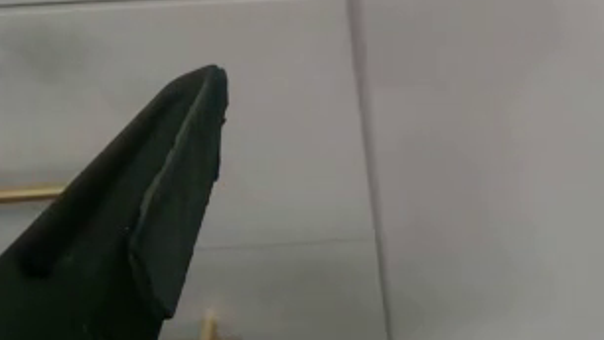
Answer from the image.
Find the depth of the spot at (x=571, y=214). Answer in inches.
20.2

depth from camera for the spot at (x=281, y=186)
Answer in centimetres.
49.2

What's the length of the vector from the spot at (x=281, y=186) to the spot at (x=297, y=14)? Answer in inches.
6.4

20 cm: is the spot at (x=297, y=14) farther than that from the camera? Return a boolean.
True

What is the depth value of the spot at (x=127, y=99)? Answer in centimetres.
42.3

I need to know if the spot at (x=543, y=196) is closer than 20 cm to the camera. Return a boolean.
False

